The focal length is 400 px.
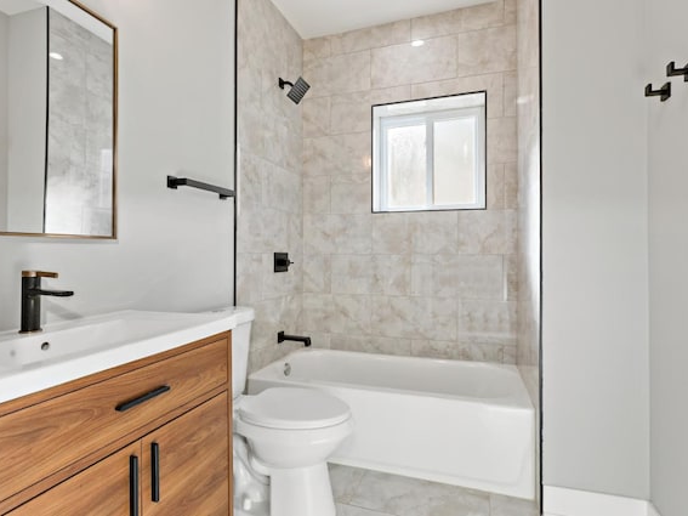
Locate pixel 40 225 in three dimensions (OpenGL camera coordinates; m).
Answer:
(-0.91, 0.10, -1.21)

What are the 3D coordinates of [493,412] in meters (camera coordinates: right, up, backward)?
(0.68, -0.70, -1.83)

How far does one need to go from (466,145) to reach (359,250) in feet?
3.54

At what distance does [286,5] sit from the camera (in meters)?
2.62

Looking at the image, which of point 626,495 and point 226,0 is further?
point 226,0

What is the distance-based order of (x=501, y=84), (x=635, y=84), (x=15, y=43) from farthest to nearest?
(x=501, y=84), (x=635, y=84), (x=15, y=43)

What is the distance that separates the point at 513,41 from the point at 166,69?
2066 millimetres

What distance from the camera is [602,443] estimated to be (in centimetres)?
163

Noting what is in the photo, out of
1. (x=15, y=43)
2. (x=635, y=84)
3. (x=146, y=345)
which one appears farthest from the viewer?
(x=635, y=84)

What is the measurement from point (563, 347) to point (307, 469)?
3.81 feet

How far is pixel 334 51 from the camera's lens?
296 cm

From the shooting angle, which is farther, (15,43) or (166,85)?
(166,85)

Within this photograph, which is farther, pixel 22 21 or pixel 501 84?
pixel 501 84

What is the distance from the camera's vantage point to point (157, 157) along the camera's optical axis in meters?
1.67

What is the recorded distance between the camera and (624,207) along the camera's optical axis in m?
1.61

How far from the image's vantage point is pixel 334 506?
173cm

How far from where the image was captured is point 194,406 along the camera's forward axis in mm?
1112

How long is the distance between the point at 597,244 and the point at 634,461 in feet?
2.83

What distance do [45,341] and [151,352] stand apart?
36 cm

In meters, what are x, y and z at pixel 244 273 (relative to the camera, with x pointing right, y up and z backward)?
(-0.56, -0.09, -2.28)

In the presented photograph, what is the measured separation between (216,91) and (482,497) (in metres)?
2.37

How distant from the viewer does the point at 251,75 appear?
93.0 inches

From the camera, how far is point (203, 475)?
1137mm
